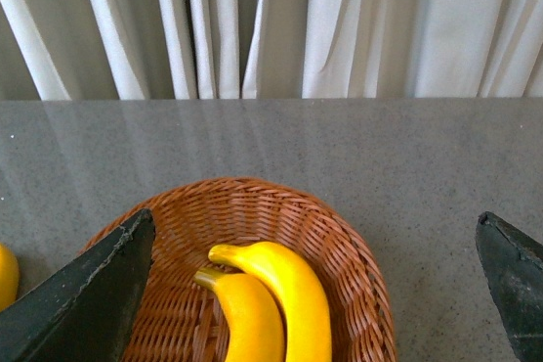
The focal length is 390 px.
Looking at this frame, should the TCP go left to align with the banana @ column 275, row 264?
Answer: Yes.
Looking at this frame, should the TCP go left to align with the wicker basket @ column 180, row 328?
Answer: Yes.
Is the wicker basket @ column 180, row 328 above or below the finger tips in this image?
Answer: Below.
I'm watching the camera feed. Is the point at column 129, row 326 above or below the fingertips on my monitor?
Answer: Below.
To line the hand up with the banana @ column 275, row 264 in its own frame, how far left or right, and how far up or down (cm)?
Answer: 1.5 to the left, then 17.7 down
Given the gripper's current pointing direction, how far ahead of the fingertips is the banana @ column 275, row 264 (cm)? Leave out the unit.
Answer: 14.3
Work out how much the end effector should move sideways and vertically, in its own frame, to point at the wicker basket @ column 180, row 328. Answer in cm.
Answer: 9.1 to the left, then 22.0 down
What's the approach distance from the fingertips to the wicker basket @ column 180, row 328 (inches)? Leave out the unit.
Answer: 4.5
